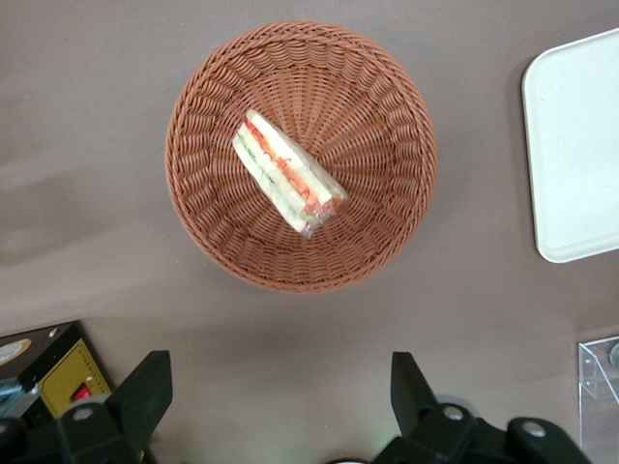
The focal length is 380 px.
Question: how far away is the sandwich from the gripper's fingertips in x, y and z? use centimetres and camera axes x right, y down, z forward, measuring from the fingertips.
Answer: (-1.0, -11.3, 19.7)

